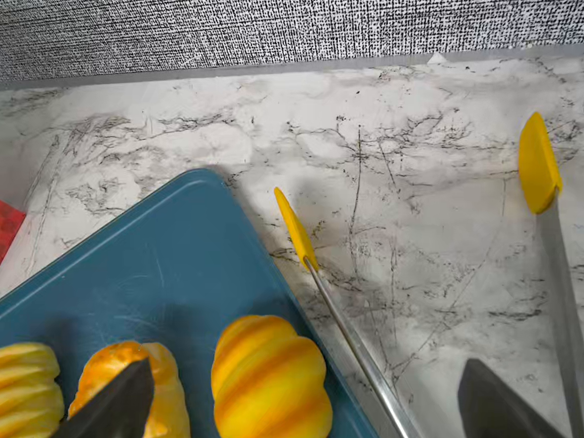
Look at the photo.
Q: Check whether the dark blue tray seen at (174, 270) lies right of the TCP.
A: No
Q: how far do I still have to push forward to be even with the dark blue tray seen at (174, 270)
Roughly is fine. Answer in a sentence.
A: Looking down the gripper's axis, the fingertips are behind the dark blue tray seen at (174, 270) by 0.16 metres.
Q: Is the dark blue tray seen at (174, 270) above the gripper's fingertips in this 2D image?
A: Yes.
